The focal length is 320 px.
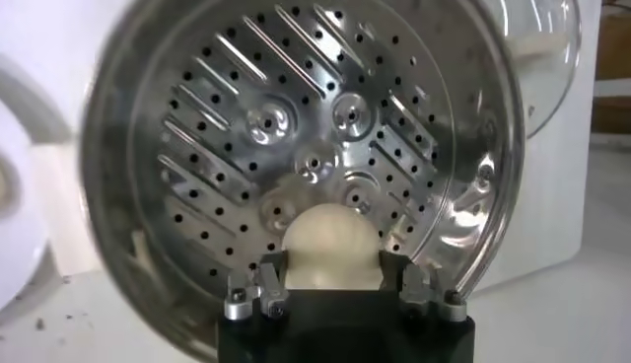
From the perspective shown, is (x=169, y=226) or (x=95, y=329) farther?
(x=95, y=329)

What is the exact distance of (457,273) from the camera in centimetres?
26.4

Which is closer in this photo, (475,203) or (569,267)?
(475,203)

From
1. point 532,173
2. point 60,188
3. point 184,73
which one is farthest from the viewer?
point 532,173

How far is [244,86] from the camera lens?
0.246m

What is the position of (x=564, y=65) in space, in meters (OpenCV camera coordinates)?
(0.389, -0.186, 0.507)

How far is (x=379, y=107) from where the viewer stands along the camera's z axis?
11.12 inches

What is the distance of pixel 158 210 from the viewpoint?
0.795 feet

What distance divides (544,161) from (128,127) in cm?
60.4

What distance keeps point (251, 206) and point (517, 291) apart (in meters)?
0.508

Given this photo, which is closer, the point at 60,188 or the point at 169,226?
the point at 60,188

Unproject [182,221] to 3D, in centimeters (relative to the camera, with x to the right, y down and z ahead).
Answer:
(-10.7, 3.0, 25.4)

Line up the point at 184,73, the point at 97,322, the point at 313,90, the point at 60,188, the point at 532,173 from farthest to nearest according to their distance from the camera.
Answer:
the point at 532,173 > the point at 97,322 > the point at 313,90 > the point at 184,73 > the point at 60,188

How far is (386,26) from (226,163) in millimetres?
174

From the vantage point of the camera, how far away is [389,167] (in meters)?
0.296

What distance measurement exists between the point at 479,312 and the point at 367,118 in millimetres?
407

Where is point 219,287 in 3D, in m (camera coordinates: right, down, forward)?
(-0.083, 0.087, 0.268)

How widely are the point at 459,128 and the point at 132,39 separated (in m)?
0.265

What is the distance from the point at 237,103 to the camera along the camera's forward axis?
0.247 m

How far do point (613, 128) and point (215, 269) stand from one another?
1.796 meters

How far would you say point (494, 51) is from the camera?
0.754 feet

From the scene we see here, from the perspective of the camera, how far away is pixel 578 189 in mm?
581

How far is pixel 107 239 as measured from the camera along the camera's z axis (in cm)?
18.2
